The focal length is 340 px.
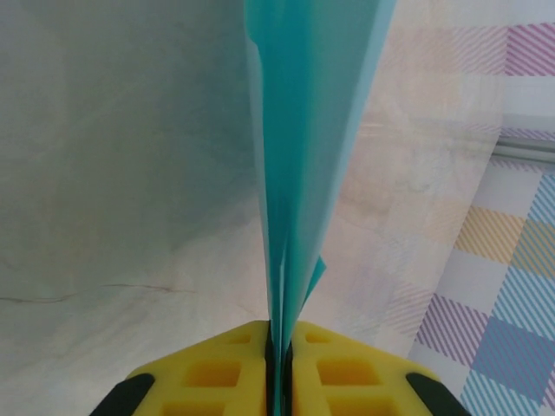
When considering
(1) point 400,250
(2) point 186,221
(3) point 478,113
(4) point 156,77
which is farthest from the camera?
(3) point 478,113

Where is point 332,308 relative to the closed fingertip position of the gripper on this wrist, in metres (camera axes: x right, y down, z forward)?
(0.041, 0.036, 0.151)

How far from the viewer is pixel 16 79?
76mm

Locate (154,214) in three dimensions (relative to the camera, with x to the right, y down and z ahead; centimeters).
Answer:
(-3.9, 0.2, 11.3)

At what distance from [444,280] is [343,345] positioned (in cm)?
59.1

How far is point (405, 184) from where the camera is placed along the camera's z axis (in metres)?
0.287

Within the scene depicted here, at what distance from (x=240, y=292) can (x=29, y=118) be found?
0.108 m

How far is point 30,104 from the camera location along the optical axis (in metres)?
0.079

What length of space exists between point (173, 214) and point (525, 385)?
1.930 feet

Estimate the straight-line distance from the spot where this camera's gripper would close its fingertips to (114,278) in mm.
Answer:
56

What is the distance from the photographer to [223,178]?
0.431 feet

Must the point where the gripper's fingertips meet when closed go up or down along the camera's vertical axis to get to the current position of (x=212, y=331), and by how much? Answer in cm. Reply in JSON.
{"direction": "down", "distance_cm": 2.0}

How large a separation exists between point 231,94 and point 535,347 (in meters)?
0.594

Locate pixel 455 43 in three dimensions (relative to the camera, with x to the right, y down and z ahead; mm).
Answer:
(154, -140, 285)

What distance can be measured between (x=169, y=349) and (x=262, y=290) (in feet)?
0.176

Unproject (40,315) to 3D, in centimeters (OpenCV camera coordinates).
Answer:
(-6.5, 3.0, 9.4)

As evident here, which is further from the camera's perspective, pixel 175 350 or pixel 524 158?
pixel 524 158

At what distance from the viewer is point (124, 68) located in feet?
0.305

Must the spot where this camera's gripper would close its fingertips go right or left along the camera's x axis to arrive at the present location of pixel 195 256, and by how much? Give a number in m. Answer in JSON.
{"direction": "left", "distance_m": 0.032}

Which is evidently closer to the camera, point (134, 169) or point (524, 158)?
point (134, 169)

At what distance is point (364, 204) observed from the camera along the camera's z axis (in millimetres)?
236

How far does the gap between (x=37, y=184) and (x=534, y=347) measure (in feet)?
2.082

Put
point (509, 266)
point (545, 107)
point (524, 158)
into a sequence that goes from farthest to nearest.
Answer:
point (524, 158)
point (509, 266)
point (545, 107)

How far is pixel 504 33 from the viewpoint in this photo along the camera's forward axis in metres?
0.399

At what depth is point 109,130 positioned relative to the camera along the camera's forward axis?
9.5cm

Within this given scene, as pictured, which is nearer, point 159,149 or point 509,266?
point 159,149

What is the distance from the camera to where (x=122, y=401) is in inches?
2.19
